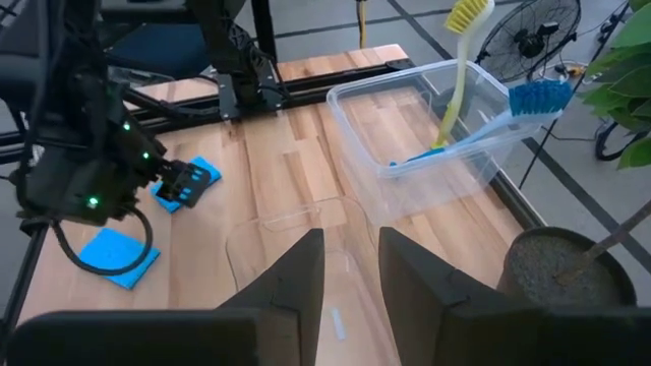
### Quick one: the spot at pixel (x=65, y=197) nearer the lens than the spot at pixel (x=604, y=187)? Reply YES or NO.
YES

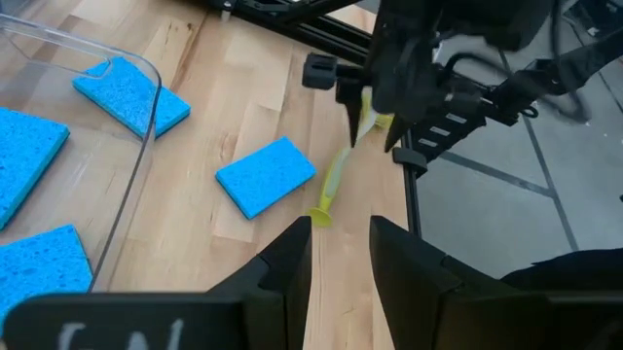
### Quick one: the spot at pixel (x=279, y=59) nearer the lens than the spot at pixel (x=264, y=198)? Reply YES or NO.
NO

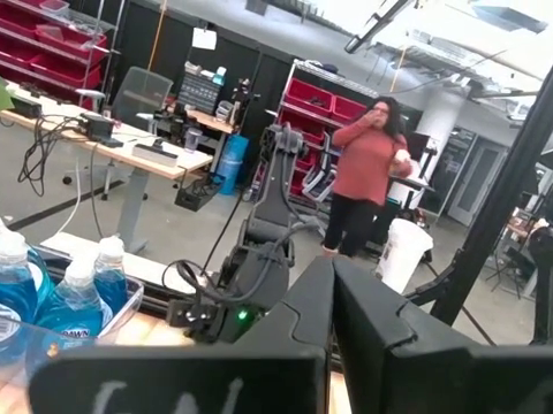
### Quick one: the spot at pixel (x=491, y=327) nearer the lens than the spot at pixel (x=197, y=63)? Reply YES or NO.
YES

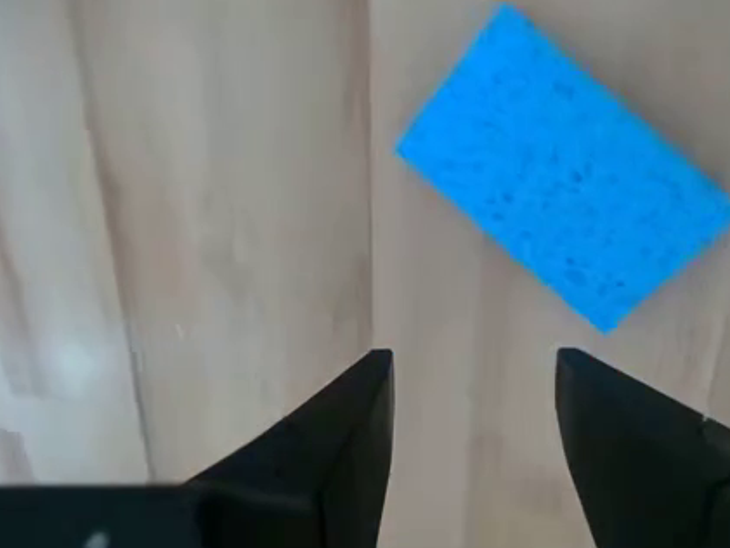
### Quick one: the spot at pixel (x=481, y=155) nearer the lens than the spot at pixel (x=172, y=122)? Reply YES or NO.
YES

